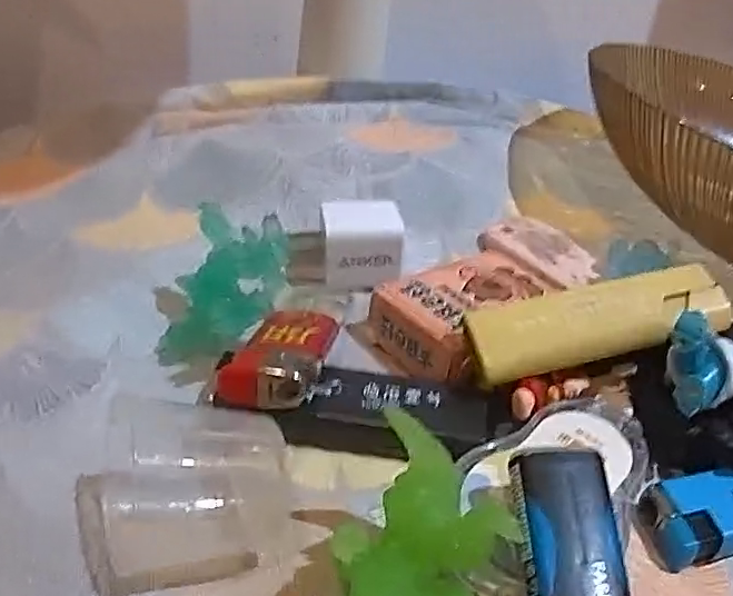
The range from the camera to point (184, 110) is 350 millimeters.
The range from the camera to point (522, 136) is 376 millimeters.
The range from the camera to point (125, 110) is 353 millimeters.
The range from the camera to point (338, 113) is 354 millimeters.
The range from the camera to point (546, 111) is 412 millimeters.
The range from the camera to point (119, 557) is 145 millimeters.
